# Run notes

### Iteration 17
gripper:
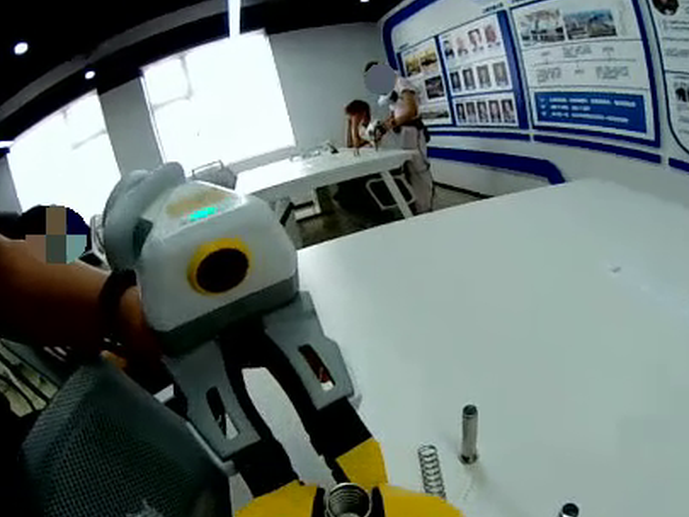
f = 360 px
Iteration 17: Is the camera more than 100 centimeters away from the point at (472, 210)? no

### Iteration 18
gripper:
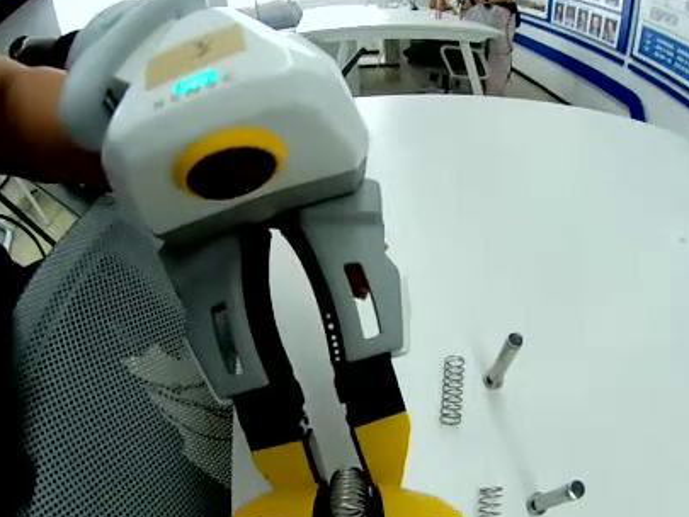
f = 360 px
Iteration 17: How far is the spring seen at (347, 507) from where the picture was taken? 10.2 centimeters
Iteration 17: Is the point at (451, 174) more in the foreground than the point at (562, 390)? no
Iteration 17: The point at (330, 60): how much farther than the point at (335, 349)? 402.5 centimeters
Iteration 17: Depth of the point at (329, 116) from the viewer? 439.7 centimeters
